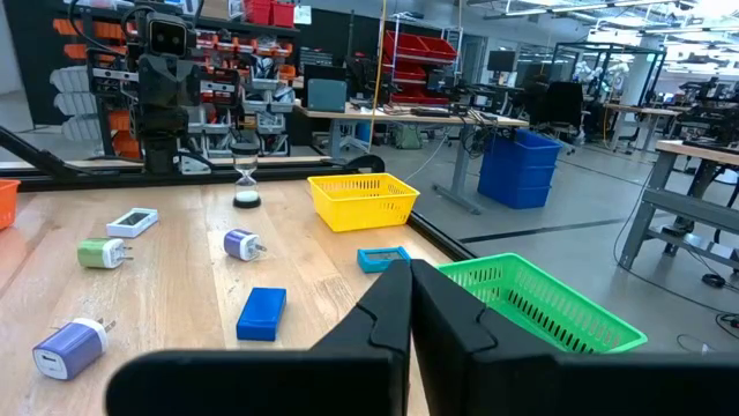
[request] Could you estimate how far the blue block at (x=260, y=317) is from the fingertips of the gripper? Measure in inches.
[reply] 10.7 inches
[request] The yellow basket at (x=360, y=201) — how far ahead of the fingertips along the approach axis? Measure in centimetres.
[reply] 42.4 centimetres
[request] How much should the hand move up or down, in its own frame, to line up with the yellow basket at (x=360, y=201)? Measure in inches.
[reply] 5.0 inches down
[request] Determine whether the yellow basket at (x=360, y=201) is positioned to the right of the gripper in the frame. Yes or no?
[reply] no
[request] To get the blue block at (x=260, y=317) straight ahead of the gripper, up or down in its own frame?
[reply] down
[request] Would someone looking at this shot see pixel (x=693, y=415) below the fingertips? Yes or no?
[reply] yes
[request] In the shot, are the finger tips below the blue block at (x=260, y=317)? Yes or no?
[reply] no
